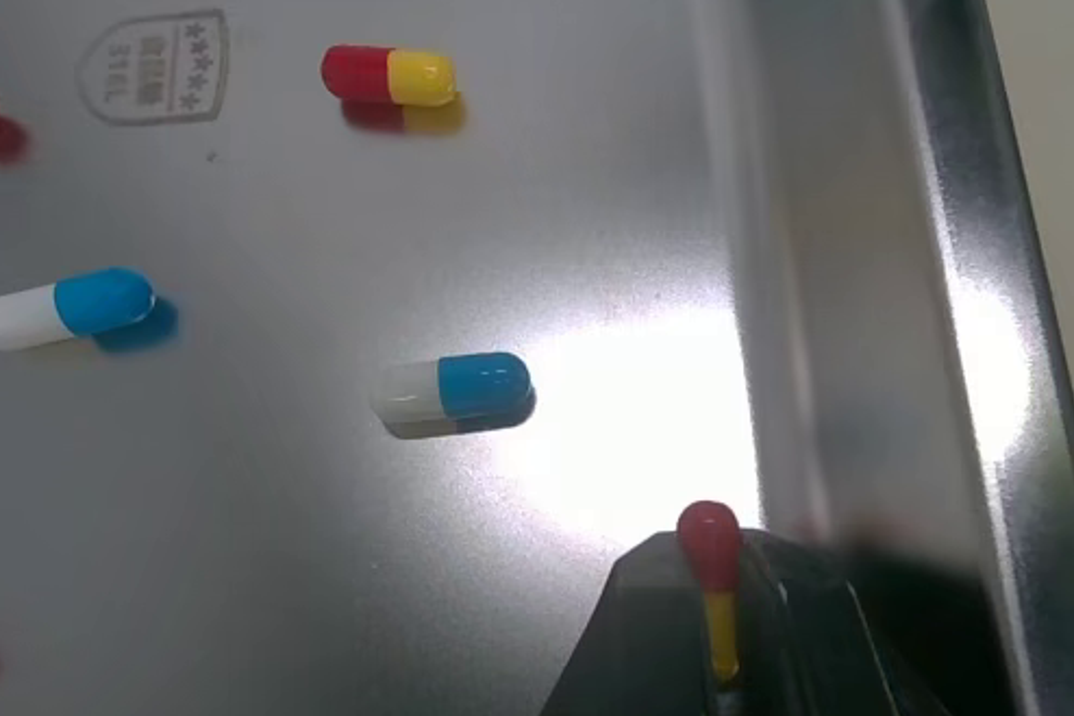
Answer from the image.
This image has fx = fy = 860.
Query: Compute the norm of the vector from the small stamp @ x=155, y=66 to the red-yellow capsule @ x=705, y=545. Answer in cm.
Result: 11.3
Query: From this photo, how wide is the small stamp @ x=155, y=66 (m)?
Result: 0.023
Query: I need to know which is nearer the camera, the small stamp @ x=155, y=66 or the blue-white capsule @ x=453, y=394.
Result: blue-white capsule
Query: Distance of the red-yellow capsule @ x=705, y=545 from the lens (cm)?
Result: 9.9
